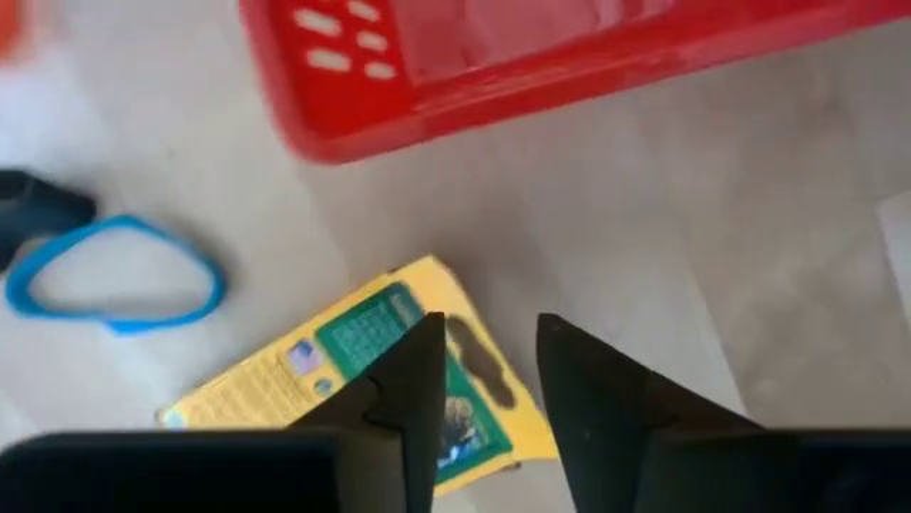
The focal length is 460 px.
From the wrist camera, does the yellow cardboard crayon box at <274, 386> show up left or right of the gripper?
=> left
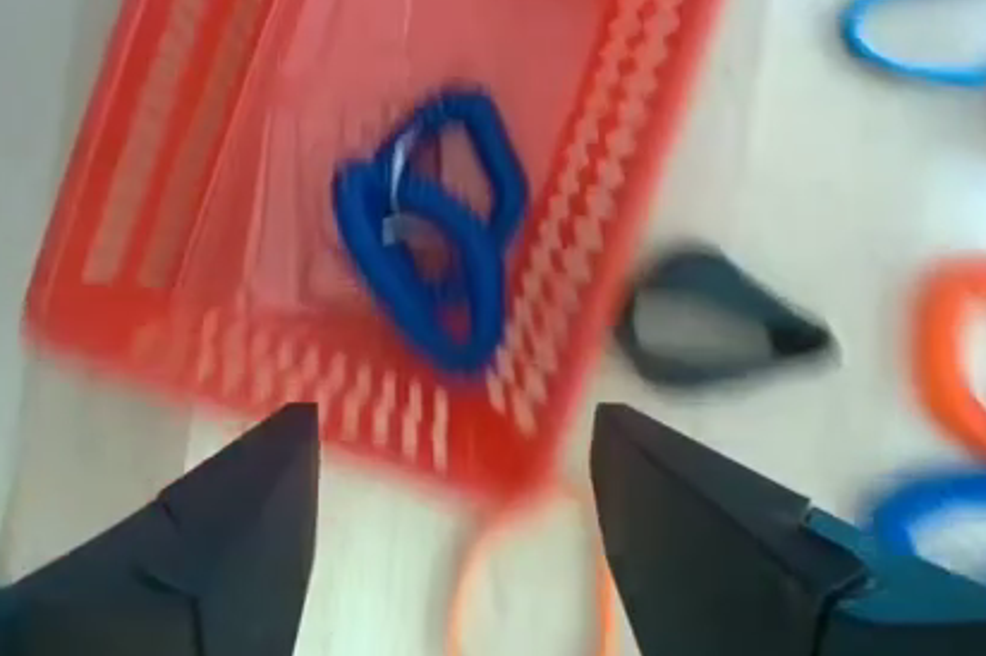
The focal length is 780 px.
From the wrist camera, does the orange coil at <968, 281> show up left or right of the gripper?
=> right
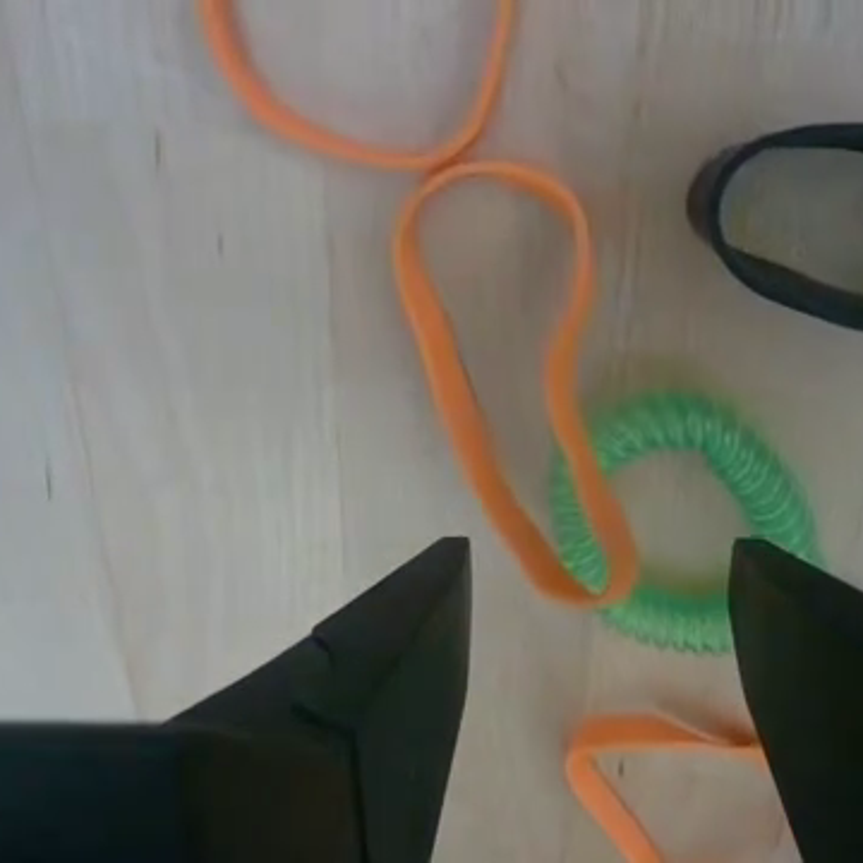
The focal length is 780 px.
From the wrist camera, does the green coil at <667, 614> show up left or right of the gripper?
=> right
